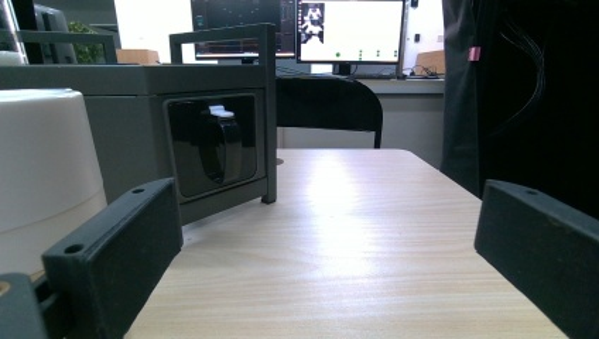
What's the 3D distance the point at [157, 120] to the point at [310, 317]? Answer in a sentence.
distance from the point at [157, 120] to the point at [310, 317] is roughly 13.0 cm
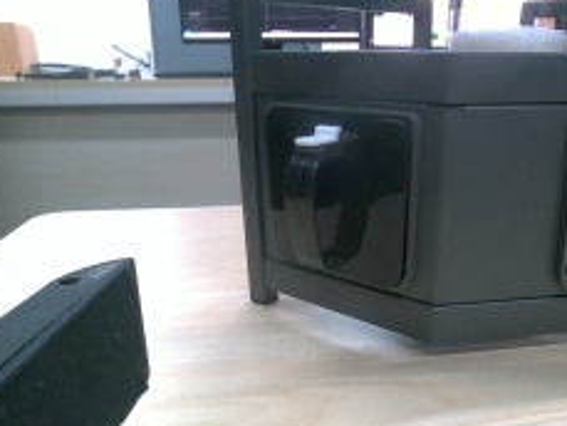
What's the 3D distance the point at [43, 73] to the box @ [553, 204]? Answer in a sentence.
distance from the point at [43, 73] to the box @ [553, 204] is roughly 164.3 cm
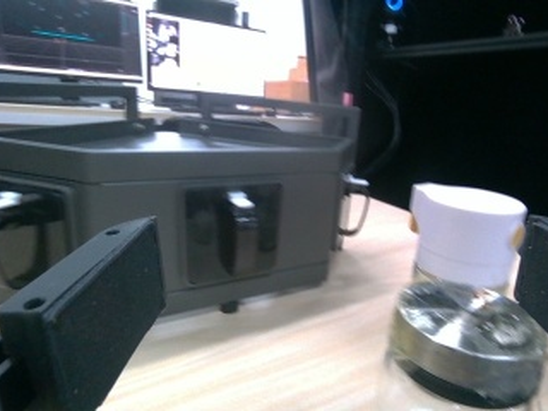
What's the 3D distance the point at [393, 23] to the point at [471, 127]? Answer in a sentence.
distance from the point at [393, 23] to the point at [471, 127] is roughly 55.2 cm
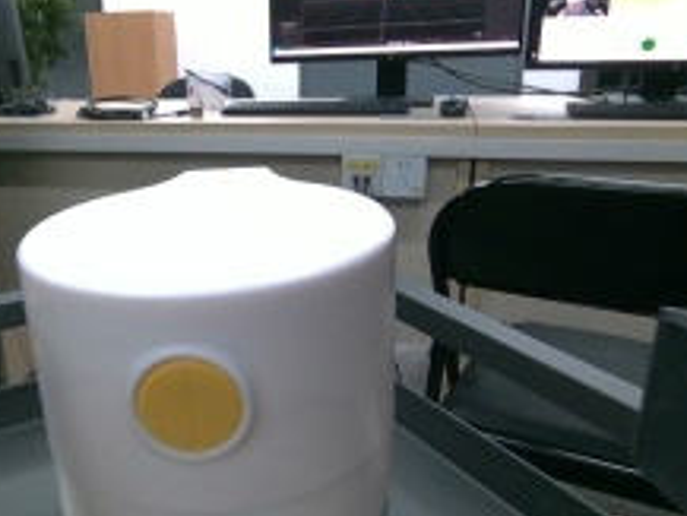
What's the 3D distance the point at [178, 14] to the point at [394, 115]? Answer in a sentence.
distance from the point at [178, 14] to the point at [394, 115] is roughly 300.8 cm
